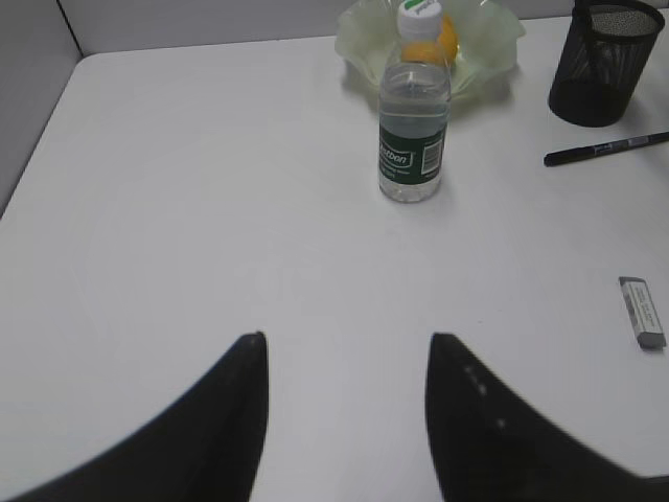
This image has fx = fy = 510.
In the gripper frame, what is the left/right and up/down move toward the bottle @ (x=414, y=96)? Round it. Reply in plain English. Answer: Depth aside, aligning with the bottle @ (x=414, y=96) needs a move of 2 in right and 1 in up.
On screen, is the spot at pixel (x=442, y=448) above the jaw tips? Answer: No.
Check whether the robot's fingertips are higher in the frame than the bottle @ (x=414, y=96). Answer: No.
